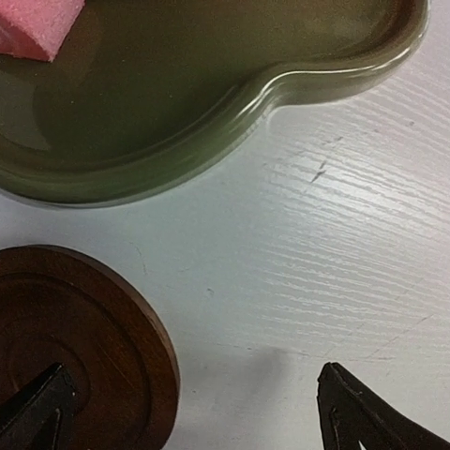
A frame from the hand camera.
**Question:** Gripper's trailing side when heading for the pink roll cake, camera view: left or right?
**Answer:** right

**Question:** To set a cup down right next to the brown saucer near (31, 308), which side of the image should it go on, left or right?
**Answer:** left

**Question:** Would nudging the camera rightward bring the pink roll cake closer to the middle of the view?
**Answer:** no

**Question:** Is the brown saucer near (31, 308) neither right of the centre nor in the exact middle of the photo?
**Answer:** yes

